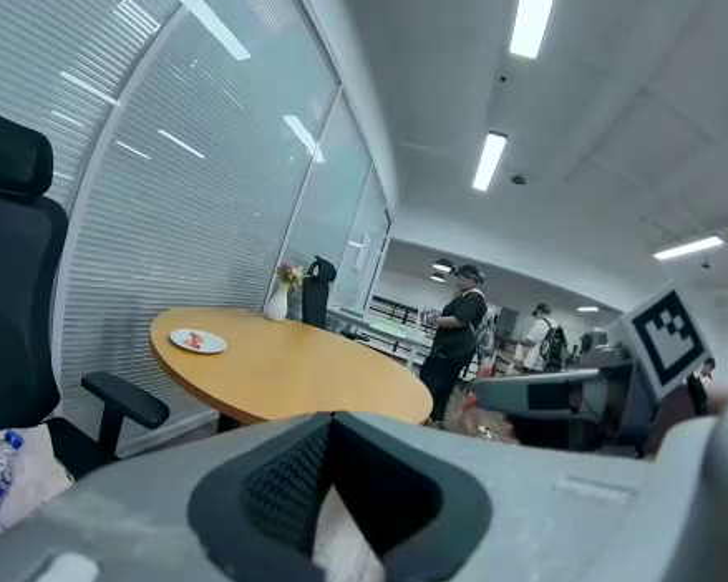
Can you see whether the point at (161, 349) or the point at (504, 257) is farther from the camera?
The point at (504, 257)
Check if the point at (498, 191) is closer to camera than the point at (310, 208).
No
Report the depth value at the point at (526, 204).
4.00 meters
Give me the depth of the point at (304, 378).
0.62 meters
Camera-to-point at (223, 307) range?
1.05 meters
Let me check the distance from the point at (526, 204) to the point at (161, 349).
5.15 meters
